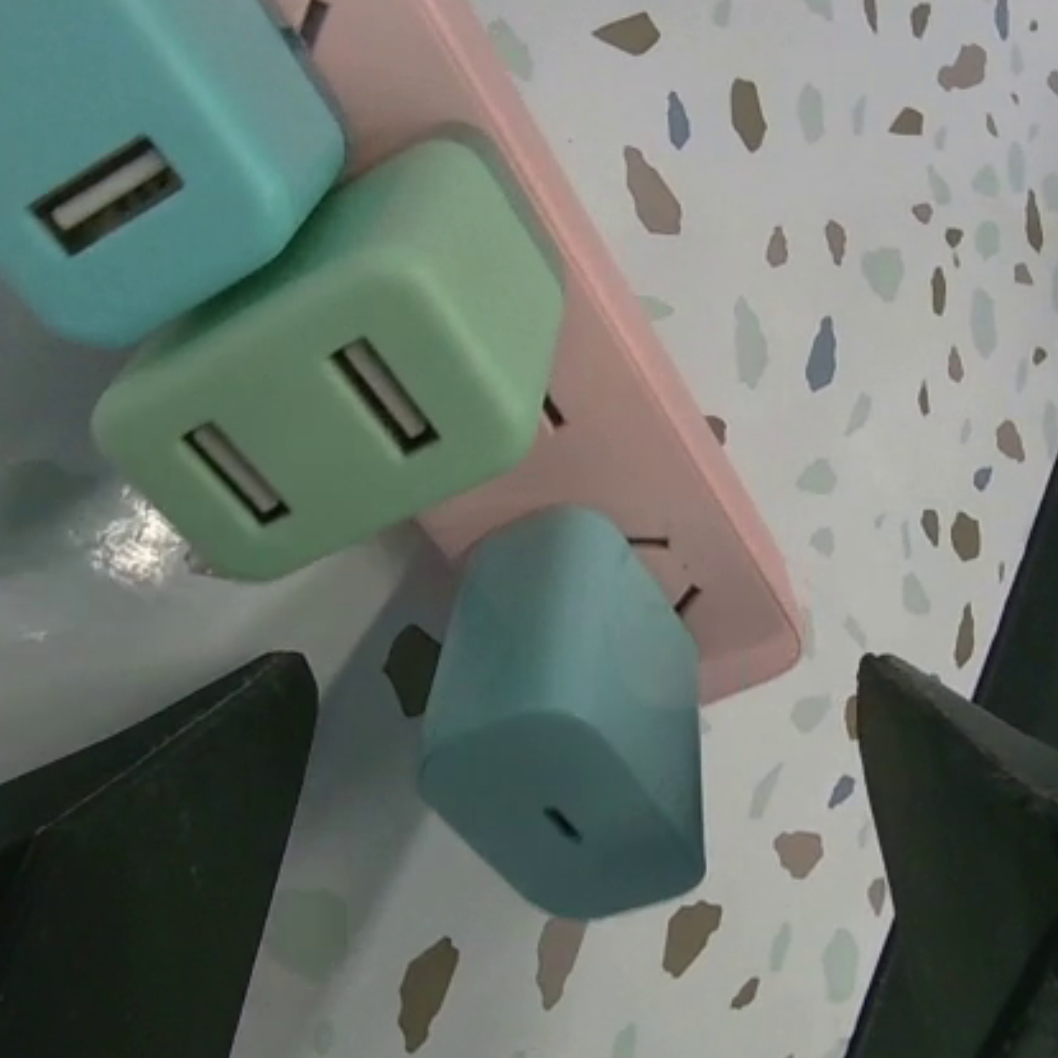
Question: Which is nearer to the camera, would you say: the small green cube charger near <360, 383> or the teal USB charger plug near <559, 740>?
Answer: small green cube charger

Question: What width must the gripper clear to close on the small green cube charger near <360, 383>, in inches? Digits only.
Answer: 1.0

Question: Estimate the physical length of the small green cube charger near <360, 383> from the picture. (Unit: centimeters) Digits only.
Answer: 5.0

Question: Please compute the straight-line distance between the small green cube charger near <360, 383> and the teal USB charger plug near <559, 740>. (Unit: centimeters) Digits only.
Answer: 4.7

